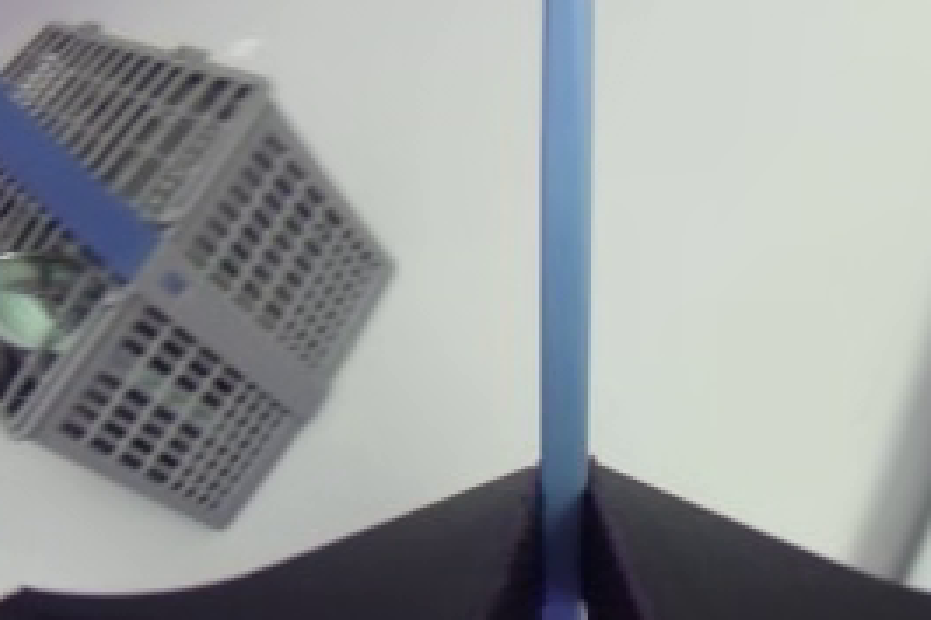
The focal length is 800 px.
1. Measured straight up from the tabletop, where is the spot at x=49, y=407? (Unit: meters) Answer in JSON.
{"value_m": 0.120}
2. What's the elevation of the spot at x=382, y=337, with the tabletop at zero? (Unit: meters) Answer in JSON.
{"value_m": 0.000}
